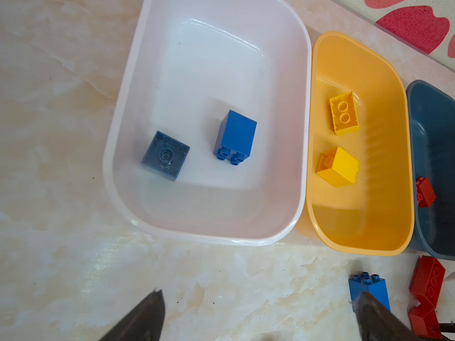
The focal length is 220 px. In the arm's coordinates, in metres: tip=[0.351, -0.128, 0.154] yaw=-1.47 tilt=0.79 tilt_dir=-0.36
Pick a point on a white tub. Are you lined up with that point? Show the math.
White tub: at (219, 53)
Going straight down, the gripper lands at: (199, 261)
Offset right in the image ≈ 0.010 m
Offset up in the image ≈ 0.224 m
Image right, in the arm's axes = (cos(yaw), sin(yaw)) = (cos(-1.47), sin(-1.47)) = (0.101, -0.995)
Image up, in the arm's axes = (-sin(yaw), cos(yaw)) = (0.995, 0.101)
Move = offset right × image right + offset up × image up = 0.010 × (0.101, -0.995) + 0.224 × (0.995, 0.101) = (0.224, 0.013) m
Goal = tip + move = (0.351, -0.128) + (0.224, 0.013) = (0.575, -0.115) m
Length of the move = √(0.224² + 0.013²) = 0.224 m
Lined up (within 0.02 m)? 0.224 ≥ 0.02, so no
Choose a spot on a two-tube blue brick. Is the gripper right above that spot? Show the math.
Two-tube blue brick: at (363, 282)
Going straight down, the gripper lands at: (199, 261)
Offset right in the image ≈ 0.203 m
Offset up in the image ≈ -0.033 m
Image right, in the arm's axes = (cos(yaw), sin(yaw)) = (cos(-1.47), sin(-1.47)) = (0.101, -0.995)
Image up, in the arm's axes = (-sin(yaw), cos(yaw)) = (0.995, 0.101)
Move = offset right × image right + offset up × image up = 0.203 × (0.101, -0.995) + (-0.033) × (0.995, 0.101) = (-0.012, -0.205) m
Goal = tip + move = (0.351, -0.128) + (-0.012, -0.205) = (0.339, -0.333) m
Length of the move = √((-0.012)² + (-0.205)²) = 0.205 m
Lined up (within 0.02 m)? 0.205 ≥ 0.02, so no
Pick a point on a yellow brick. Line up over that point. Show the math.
Yellow brick: at (337, 169)
Going straight down, the gripper lands at: (199, 261)
Offset right in the image ≈ 0.156 m
Offset up in the image ≈ 0.097 m
Image right, in the arm's axes = (cos(yaw), sin(yaw)) = (cos(-1.47), sin(-1.47)) = (0.101, -0.995)
Image up, in the arm's axes = (-sin(yaw), cos(yaw)) = (0.995, 0.101)
Move = offset right × image right + offset up × image up = 0.156 × (0.101, -0.995) + 0.097 × (0.995, 0.101) = (0.112, -0.145) m
Goal = tip + move = (0.351, -0.128) + (0.112, -0.145) = (0.463, -0.273) m
Length of the move = √(0.112² + (-0.145)²) = 0.183 m
Lined up before moving (within 0.02 m)? 0.183 ≥ 0.02, so no
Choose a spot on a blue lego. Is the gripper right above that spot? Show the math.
Blue lego: at (237, 131)
Going straight down, the gripper lands at: (199, 261)
Offset right in the image ≈ 0.025 m
Offset up in the image ≈ 0.121 m
Image right, in the arm's axes = (cos(yaw), sin(yaw)) = (cos(-1.47), sin(-1.47)) = (0.101, -0.995)
Image up, in the arm's axes = (-sin(yaw), cos(yaw)) = (0.995, 0.101)
Move = offset right × image right + offset up × image up = 0.025 × (0.101, -0.995) + 0.121 × (0.995, 0.101) = (0.123, -0.013) m
Goal = tip + move = (0.351, -0.128) + (0.123, -0.013) = (0.474, -0.141) m
Length of the move = √(0.123² + (-0.013)²) = 0.124 m
Lined up (within 0.02 m)? 0.124 ≥ 0.02, so no
